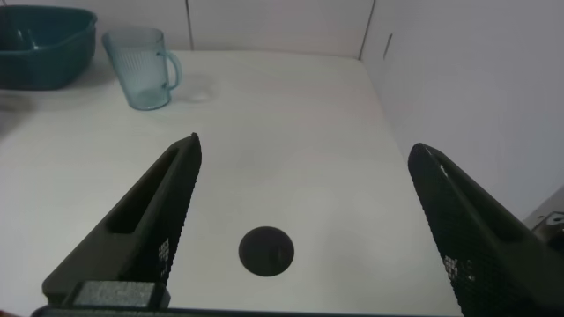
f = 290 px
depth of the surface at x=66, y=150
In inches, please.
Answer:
15.4 inches.
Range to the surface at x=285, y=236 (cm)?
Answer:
It's roughly 32.1 centimetres from the lens.
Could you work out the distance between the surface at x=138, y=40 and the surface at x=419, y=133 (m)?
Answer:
I'd say 0.443 metres.
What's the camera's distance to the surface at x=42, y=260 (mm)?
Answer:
279 millimetres.
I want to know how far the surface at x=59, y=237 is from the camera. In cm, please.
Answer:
It's 29.7 centimetres away.
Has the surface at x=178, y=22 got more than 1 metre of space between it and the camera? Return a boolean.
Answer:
false
